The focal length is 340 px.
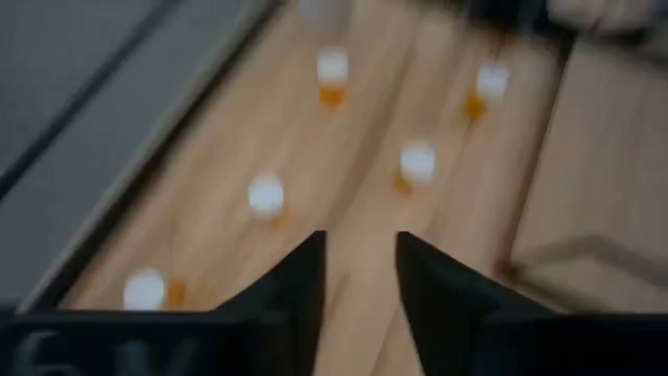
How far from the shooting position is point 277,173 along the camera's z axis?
49.9 cm

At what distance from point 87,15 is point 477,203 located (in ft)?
7.06

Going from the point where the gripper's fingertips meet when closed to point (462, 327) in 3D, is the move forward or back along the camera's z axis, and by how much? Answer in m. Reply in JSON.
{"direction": "back", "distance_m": 0.045}

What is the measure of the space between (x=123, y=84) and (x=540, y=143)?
1.75 m

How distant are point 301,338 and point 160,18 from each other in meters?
2.11

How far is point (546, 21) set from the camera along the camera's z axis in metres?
0.59

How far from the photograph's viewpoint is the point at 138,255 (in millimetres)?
450

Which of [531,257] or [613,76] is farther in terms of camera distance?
[613,76]

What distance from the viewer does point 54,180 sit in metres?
1.41

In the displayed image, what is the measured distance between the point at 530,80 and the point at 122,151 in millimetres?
1540

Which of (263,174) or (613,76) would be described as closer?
(263,174)

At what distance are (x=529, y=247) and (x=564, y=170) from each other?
0.424 ft

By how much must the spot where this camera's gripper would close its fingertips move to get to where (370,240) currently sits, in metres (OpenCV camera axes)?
(0.037, 0.050, 0.359)

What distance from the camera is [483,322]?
0.06m

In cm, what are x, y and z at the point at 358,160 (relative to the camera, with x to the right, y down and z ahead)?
(3.4, -4.6, 51.1)

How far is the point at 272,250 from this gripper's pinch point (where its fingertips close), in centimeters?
36.8

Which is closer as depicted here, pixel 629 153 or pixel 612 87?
pixel 629 153

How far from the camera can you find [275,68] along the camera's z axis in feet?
1.85

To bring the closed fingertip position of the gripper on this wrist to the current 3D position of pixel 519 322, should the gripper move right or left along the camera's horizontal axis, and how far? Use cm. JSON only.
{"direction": "right", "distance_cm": 2.0}

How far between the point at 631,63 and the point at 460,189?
1.183 ft

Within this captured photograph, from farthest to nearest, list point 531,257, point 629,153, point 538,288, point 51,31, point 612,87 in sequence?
point 51,31 → point 612,87 → point 629,153 → point 538,288 → point 531,257

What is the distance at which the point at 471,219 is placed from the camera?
48.3 cm

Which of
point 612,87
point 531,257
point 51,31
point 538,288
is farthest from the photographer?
point 51,31

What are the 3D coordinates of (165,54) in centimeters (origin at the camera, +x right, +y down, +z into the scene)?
(-83.9, -66.9, 164.7)

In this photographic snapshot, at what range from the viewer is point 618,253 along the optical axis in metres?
0.43

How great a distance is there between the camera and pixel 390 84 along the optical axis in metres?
0.56

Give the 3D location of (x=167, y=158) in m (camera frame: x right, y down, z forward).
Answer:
(-0.251, -0.049, 0.500)
